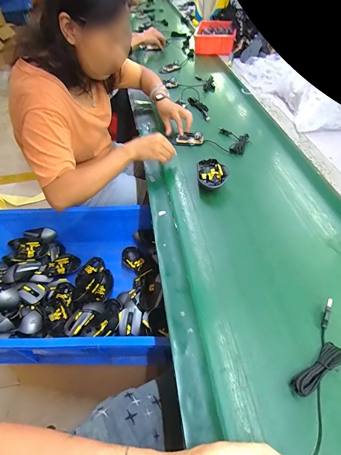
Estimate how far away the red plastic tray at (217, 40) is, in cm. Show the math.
Endpoints: (193, 37), (235, 37)
Real span ~ 22.2 cm
Span in pixels = 235 - 193 = 42 px
Focal length ~ 260 px
Depth = focal length * real span / span in pixels = 260 * 22.2 / 42 = 137.4 cm
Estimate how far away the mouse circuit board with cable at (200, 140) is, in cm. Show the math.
Endpoints: (170, 137), (245, 150)
Real span ~ 23.7 cm
Span in pixels = sqrt((245 - 170)**2 + (150 - 137)**2) = 76 px
Depth = focal length * real span / span in pixels = 260 * 23.7 / 76 = 81.1 cm
